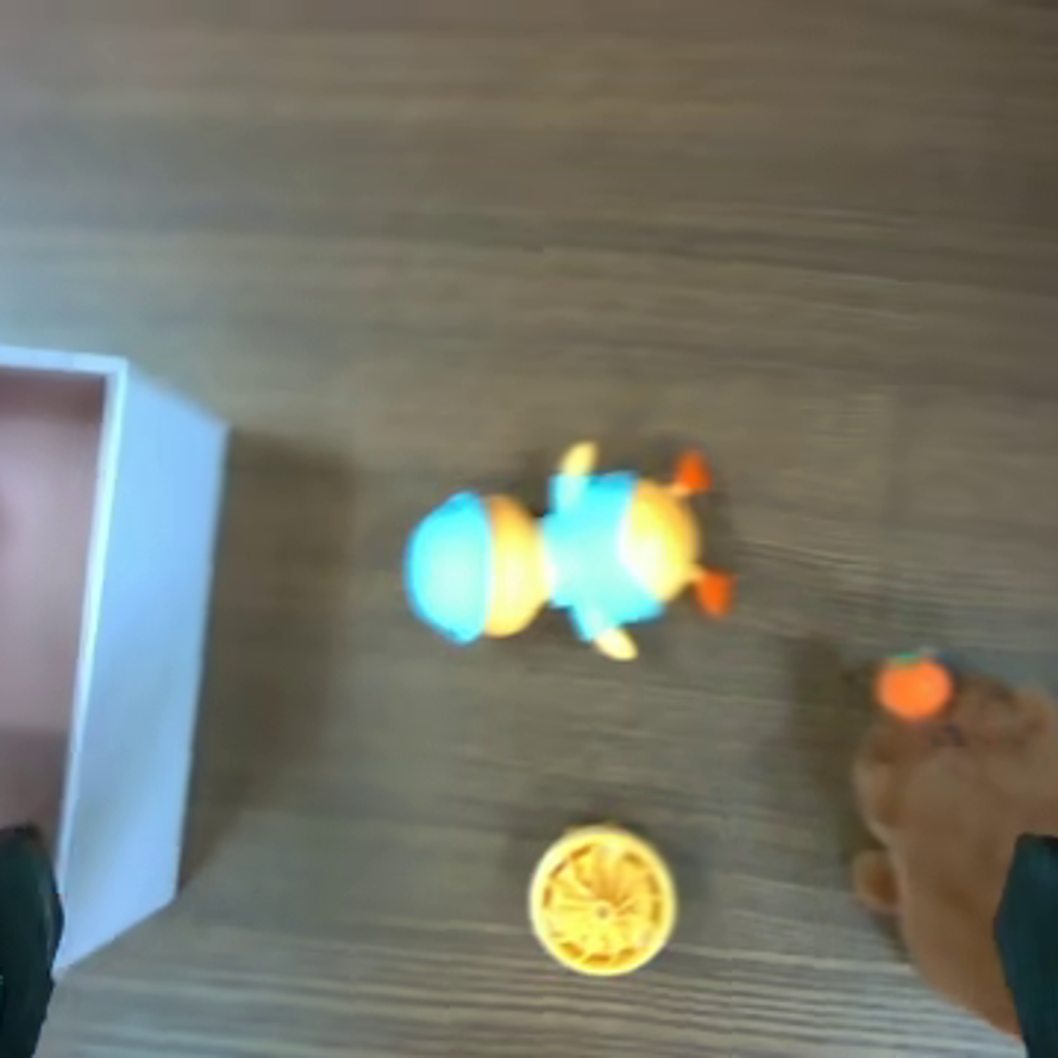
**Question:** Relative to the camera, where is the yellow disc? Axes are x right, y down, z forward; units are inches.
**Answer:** 0.9, 5.2, 13.4

